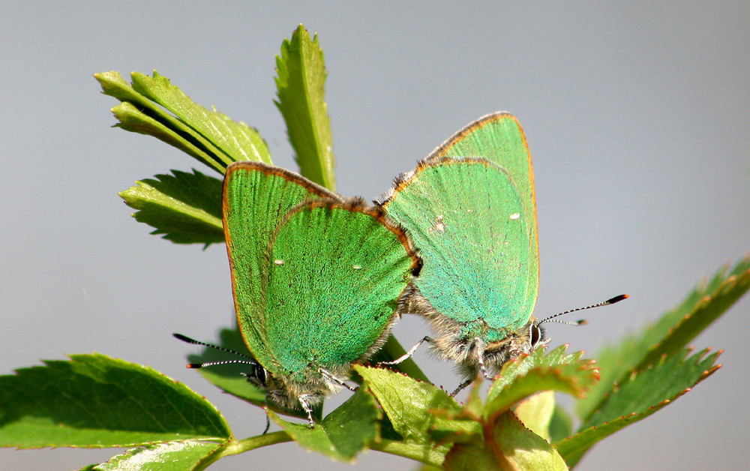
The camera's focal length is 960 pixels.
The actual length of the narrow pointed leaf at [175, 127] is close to 1.1 cm.
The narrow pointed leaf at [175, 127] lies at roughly 5.5 cm from the camera.
